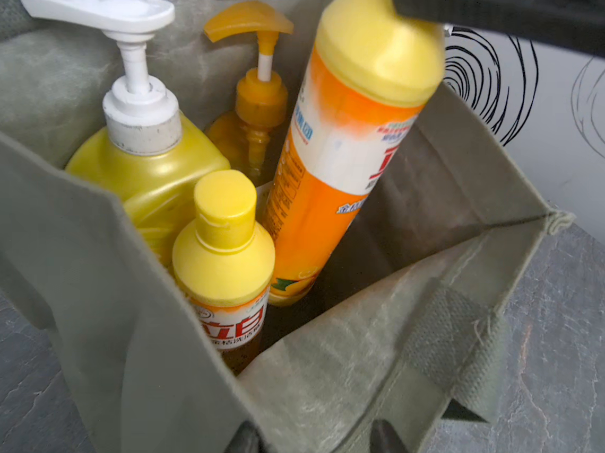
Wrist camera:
**If the box drawn around the tilted orange bottle seen at 337,158 is expanded until it covers the small yellow-capped bottle seen at 223,251 too, which vertical edge of the box stays where it was, the right or left one?**
right

**Suppose the small yellow-capped bottle seen at 223,251 is centered in the frame; which way should the camera turn to center the tilted orange bottle seen at 337,158 instead, left or right?**
right

**If a pan meant to centre the white-pump bottle seen at 149,169 went the right way but far too far, which edge of the view would the white-pump bottle seen at 149,169 drift toward, left or right?**
right

**If an ultrasonic sensor beside the lens pinged both, which echo would return first: the orange-pump bottle seen at 248,125 or the small yellow-capped bottle seen at 223,251?**
the small yellow-capped bottle

**If this image were rotated a full 360 degrees, on which side of the orange-pump bottle seen at 248,125 would the white-pump bottle seen at 149,169 be, left or right?**
left

